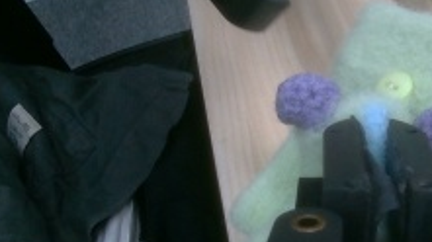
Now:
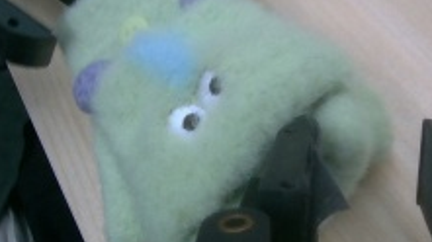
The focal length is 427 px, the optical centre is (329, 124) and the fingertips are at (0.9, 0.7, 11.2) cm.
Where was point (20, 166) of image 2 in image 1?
[155, 164]
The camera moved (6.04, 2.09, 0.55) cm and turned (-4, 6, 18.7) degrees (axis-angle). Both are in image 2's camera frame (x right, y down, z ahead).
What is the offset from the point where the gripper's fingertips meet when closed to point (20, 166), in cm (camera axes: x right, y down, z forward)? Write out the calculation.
In image 1: (155, 164)
Lens distortion: small
With the camera's turn undone = (155, 164) rotated by (4, -6, -18.7) degrees = (121, 199)
Disparity in x = 121 - 20 = 101 px
Pixels from centre = 121 - 329 = -208 px
Depth = (focal length * move right - pixels from centre * move ahead) / disparity = (427 * 6.04 - (-208) * 0.55) / 101 = (2579.08 - (-114.4)) / 101 = 2693.48 / 101 = 26.7 cm
Right of the camera ≈ -19.6 cm
Down from the camera ≈ 2.7 cm
Offset = (right, down, depth) - fingertips = (-19.6, 2.7, 26.7) - (0.9, 0.7, 11.2) = (-20.5, 2.0, 15.5) cm
Between the fingers? no
